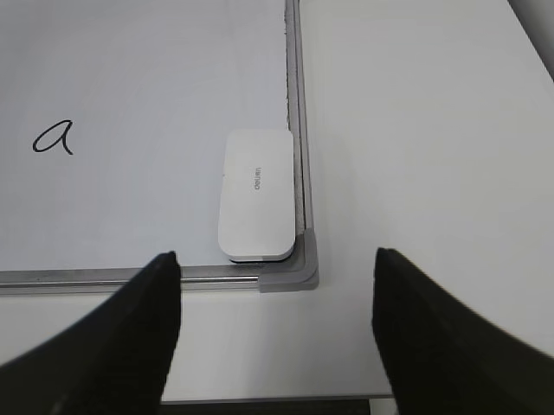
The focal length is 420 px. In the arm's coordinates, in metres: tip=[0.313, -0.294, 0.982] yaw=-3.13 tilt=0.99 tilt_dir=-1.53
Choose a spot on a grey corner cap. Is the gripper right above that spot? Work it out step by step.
Grey corner cap: at (294, 273)
Going straight down, the gripper lands at: (281, 387)
Error right in the image ≈ 0.012 m
Error up in the image ≈ 0.078 m
Image right, in the arm's axes = (cos(yaw), sin(yaw)) = (cos(-3.13), sin(-3.13)) = (-1.000, -0.012)
Image up, in the arm's axes = (-sin(yaw), cos(yaw)) = (0.012, -1.000)
Move = error right × image right + error up × image up = 0.012 × (-1.000, -0.012) + 0.078 × (0.012, -1.000) = (-0.011, -0.078) m
Goal = tip + move = (0.313, -0.294) + (-0.011, -0.078) = (0.302, -0.372) m
Length of the move = √((-0.011)² + (-0.078)²) = 0.079 m
Lined up (within 0.02 m)? 0.079 ≥ 0.02, so no
